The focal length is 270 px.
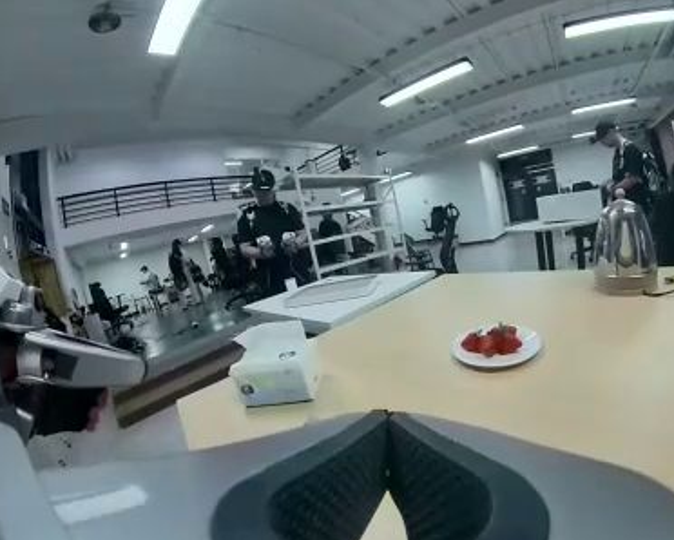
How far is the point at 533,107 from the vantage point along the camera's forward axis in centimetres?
378.1

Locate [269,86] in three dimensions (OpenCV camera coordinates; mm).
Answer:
(-825, -2049, 2796)

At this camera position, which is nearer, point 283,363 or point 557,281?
point 283,363

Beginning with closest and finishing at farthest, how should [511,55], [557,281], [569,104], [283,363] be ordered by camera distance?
[283,363]
[557,281]
[511,55]
[569,104]

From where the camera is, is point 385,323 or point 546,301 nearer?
point 546,301

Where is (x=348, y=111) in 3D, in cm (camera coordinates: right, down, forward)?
(11.1, -236.4, 379.8)

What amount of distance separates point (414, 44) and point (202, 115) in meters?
2.53

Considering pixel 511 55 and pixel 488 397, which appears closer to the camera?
pixel 488 397

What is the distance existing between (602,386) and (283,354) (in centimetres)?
45.8

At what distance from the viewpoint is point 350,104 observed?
11.739 feet

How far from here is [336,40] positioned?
2.19 m

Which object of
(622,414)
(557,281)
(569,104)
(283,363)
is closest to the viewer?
(622,414)

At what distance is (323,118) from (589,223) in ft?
12.42

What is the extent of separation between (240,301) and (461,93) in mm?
4916

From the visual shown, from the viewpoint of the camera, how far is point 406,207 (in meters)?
5.59

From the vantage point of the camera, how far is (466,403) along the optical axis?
0.994 feet

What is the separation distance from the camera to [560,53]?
2.19 m

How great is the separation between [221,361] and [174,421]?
800mm

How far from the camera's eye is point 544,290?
0.58 m

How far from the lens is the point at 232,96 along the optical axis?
2854mm

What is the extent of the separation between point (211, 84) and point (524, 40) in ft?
11.22

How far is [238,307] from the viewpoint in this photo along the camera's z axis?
13.979 feet

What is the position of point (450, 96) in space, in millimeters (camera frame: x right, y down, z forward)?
(1641, -2704, 3579)
